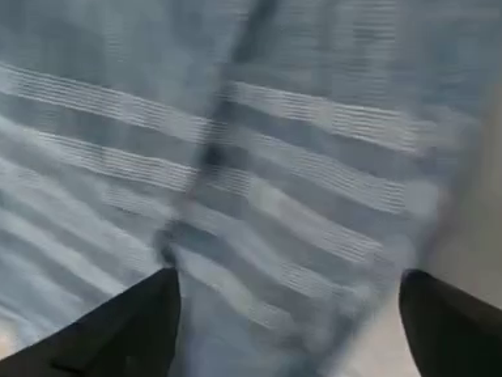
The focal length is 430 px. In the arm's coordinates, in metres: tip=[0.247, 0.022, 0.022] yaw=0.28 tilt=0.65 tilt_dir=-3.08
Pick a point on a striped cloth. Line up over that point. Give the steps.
Striped cloth: pixel (198, 96)
Spot straight below the gripper: (333, 263)
Gap right in the image ≈ -0.047 m
Gap up in the image ≈ 0.050 m
Image right, in the arm's axes = (cos(yaw), sin(yaw)) = (cos(0.28), sin(0.28)) = (0.961, 0.276)
Image up, in the arm's axes = (-sin(yaw), cos(yaw)) = (-0.276, 0.961)
Move = gap right × image right + gap up × image up = -0.047 × (0.961, 0.276) + 0.050 × (-0.276, 0.961) = (-0.059, 0.035) m
New position = tip + move = (0.247, 0.022) + (-0.059, 0.035) = (0.188, 0.057) m
Distance to move = √((-0.059)² + 0.035²) = 0.069 m
Lined up before the move (within 0.02 m)? 0.069 ≥ 0.02, so no
